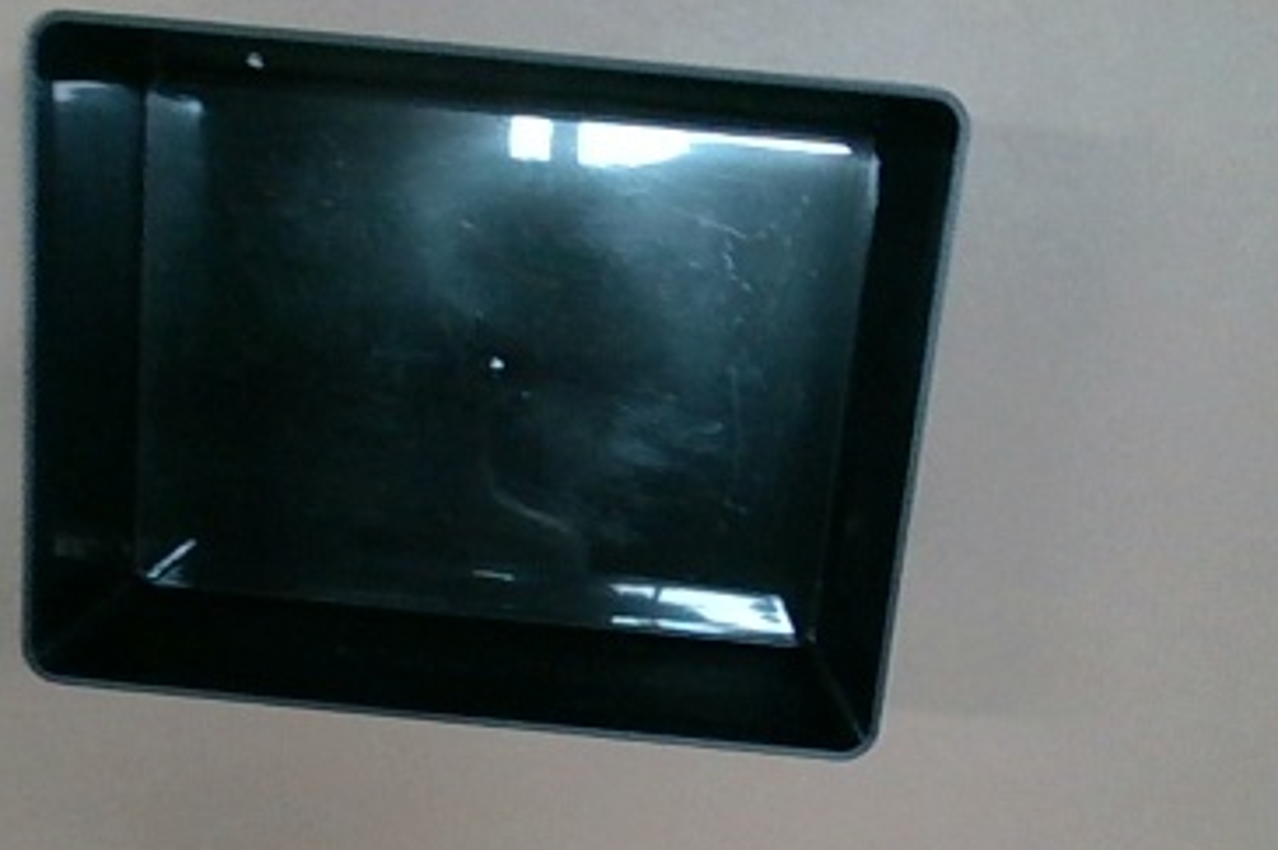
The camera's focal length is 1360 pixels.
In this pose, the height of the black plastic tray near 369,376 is 0.079 m.
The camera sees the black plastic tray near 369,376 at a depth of 0.584 m.
